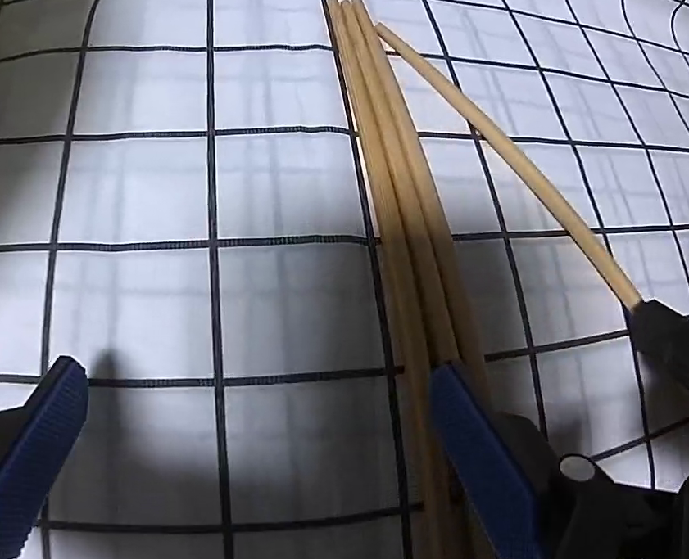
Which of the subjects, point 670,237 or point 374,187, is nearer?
point 374,187

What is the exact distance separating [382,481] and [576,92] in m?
0.179

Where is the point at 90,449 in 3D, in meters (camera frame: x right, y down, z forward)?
(-0.063, 0.045, 0.111)

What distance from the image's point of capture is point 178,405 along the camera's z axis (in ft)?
0.397

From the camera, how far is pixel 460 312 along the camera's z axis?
14.4cm

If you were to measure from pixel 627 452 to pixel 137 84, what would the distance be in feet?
0.685

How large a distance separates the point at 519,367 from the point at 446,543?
56mm

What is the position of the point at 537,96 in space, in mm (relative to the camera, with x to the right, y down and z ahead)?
(83, -73, 189)

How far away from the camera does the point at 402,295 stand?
5.59 inches

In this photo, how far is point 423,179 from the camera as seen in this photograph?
15.7 cm

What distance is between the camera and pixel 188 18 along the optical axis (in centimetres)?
16.5

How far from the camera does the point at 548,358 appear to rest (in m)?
0.149

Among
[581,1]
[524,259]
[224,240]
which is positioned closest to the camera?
[224,240]

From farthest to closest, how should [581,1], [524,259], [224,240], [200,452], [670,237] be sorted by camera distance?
1. [581,1]
2. [670,237]
3. [524,259]
4. [224,240]
5. [200,452]

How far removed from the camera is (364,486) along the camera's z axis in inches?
4.91

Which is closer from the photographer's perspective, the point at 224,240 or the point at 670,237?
the point at 224,240

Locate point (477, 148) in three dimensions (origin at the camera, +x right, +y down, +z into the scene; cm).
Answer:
(4.9, -4.5, 17.1)

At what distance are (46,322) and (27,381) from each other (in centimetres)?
1.8

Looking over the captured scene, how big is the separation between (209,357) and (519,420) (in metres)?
0.078

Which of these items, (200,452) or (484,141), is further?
(484,141)

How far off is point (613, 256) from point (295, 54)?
5.50 inches

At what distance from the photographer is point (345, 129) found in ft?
0.525

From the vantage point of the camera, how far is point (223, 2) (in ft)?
0.564
